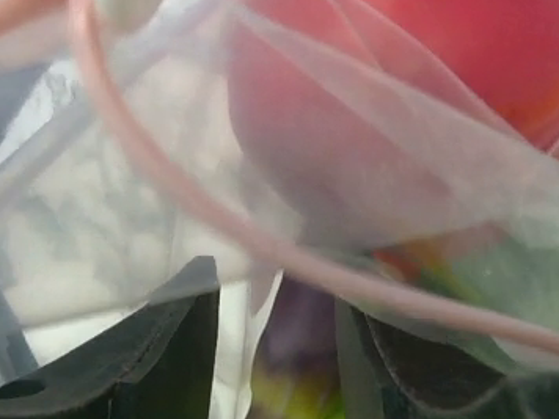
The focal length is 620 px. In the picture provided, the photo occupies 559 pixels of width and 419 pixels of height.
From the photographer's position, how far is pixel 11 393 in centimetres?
7.5

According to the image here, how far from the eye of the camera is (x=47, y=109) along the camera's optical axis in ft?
1.557

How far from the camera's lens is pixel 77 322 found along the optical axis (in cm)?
41.9

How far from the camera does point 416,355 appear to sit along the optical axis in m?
0.086

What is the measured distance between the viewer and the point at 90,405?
0.067 metres

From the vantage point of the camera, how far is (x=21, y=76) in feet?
1.744

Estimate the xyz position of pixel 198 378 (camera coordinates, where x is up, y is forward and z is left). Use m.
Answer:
(-0.030, 0.110, 0.014)

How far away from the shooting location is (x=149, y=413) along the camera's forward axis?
0.258 ft

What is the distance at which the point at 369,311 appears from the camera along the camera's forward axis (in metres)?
0.107

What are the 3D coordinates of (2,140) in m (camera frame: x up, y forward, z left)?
(0.060, 0.533, 0.238)

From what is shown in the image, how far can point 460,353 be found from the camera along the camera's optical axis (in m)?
0.087
